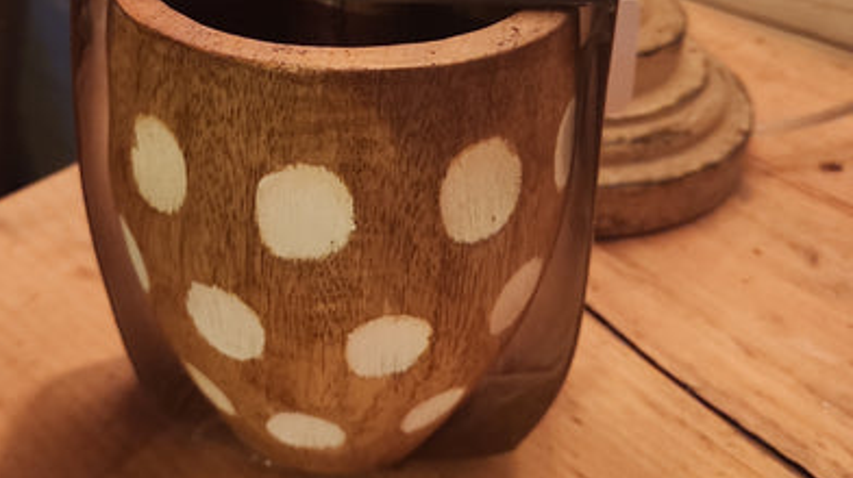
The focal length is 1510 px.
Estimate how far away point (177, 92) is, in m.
0.362
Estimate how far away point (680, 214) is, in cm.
53.8
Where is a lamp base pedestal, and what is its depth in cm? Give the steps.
Location: (671, 131)
Edges: (651, 231), (682, 7)
Apparent span = √((682 - 651)² + (231 - 7)²) = 226 px
Real span ≈ 8.1 cm
Distance from the camera = focal length · real span / apparent span = 1510 · 8.1 / 226 = 54.1 cm
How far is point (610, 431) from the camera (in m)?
0.458
